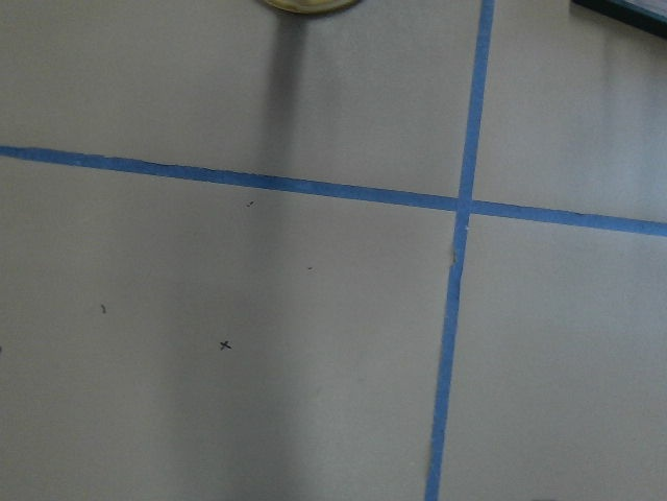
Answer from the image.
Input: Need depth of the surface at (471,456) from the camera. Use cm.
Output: ~36.2 cm
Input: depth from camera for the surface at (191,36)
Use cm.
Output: ~35.8 cm
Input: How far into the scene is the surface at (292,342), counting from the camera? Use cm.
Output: ~35.9 cm
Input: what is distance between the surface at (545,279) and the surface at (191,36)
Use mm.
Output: ~321 mm
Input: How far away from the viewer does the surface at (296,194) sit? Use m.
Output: ~0.359 m
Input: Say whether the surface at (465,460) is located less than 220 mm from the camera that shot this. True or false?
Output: false
